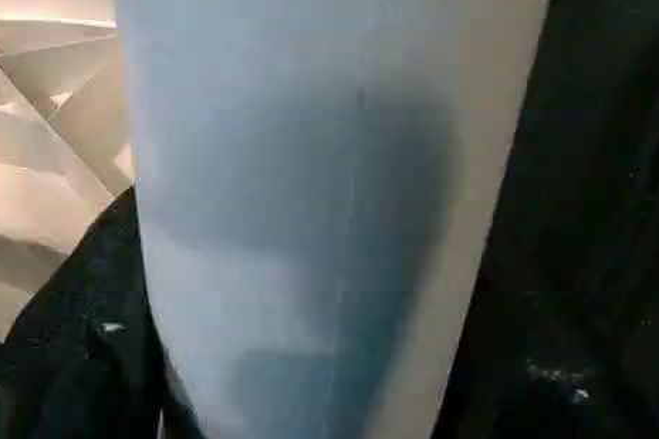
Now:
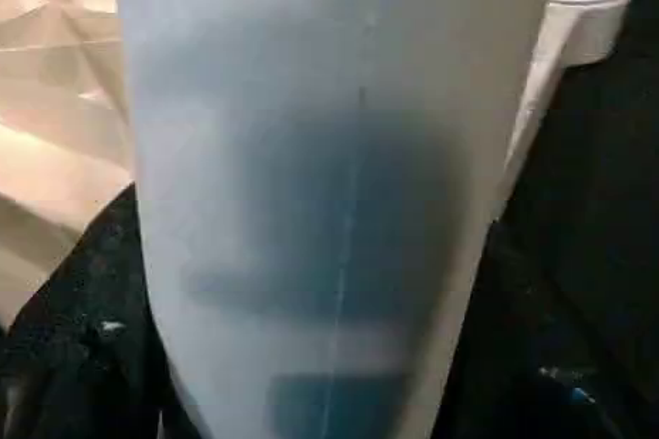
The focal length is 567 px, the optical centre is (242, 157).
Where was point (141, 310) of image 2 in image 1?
on the gripper
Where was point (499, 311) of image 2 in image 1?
on the gripper
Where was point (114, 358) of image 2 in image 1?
on the gripper
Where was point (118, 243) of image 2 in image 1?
on the gripper
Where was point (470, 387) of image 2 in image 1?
on the gripper
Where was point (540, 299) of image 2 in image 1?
on the gripper
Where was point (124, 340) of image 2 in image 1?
on the gripper
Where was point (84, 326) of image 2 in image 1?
on the gripper
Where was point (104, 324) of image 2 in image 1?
on the gripper
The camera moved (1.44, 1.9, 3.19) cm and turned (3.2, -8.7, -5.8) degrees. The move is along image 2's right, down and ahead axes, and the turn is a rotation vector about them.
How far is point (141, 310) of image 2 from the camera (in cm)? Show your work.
In image 1: it moves with the camera, so can't triangulate
Depth by eye: about 6.8 cm
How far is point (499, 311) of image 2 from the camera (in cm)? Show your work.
In image 1: it moves with the camera, so can't triangulate
Depth by eye: about 6.7 cm
